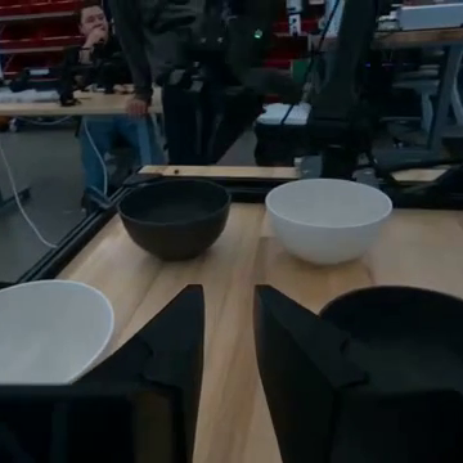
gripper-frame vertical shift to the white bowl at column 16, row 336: 0.163 m down
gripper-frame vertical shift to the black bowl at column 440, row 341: 0.141 m down
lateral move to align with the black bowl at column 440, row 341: 0.187 m right
